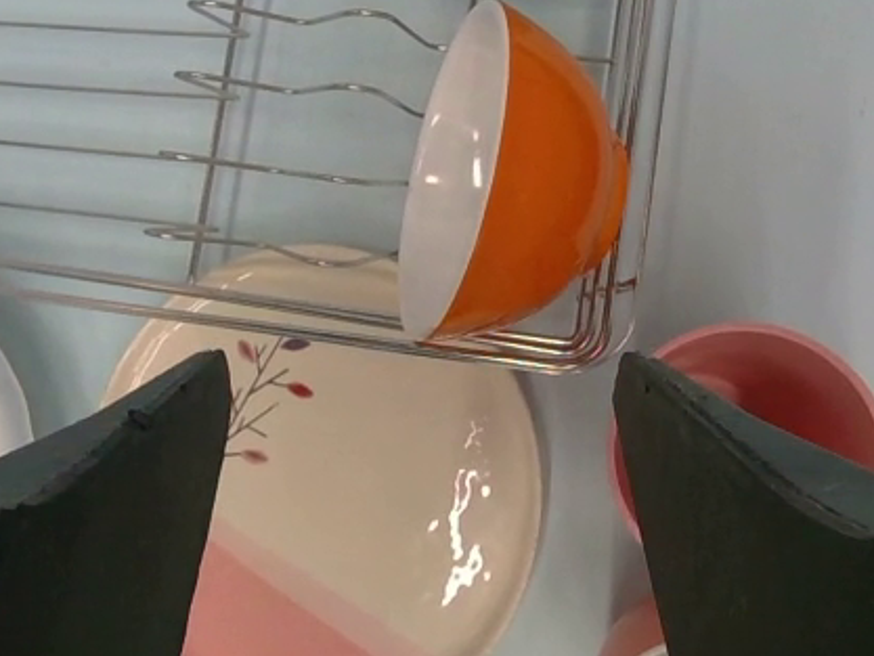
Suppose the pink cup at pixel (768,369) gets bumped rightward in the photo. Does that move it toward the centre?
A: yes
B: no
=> B
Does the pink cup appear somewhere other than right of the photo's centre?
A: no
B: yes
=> A
